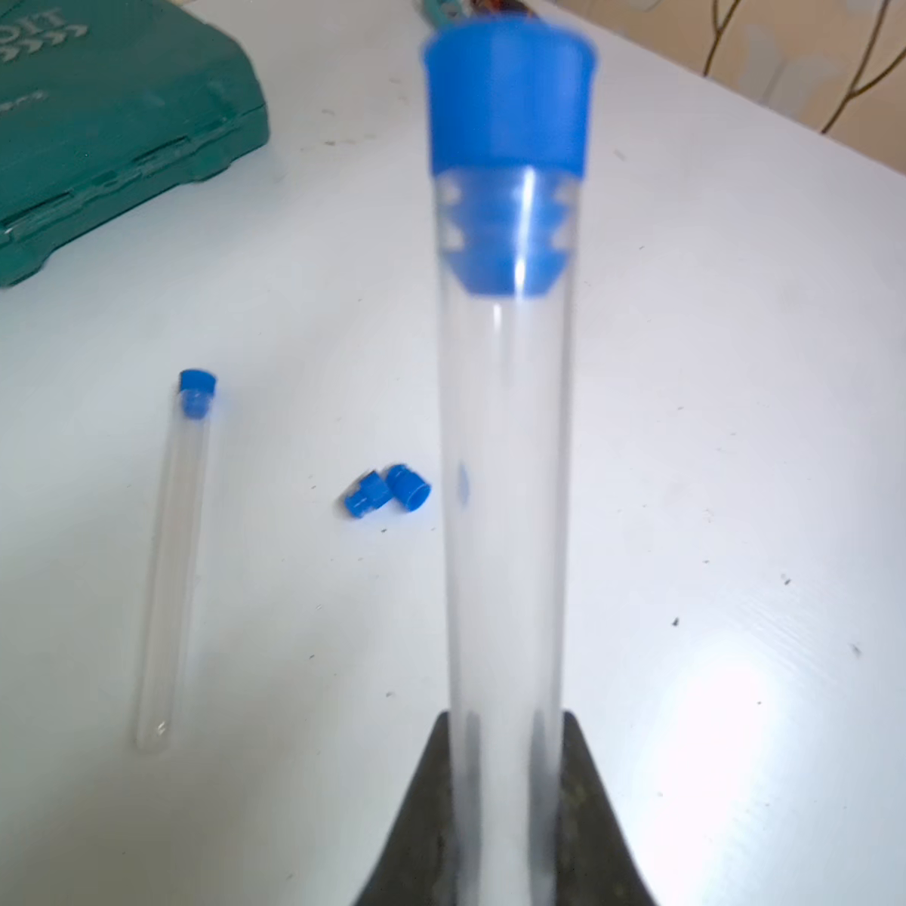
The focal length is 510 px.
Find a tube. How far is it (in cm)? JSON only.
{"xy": [174, 564], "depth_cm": 22.4}
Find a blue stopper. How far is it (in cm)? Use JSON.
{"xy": [411, 488], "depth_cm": 24.4}
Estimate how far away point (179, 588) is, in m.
0.219
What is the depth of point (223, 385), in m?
0.269
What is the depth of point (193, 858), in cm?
17.9
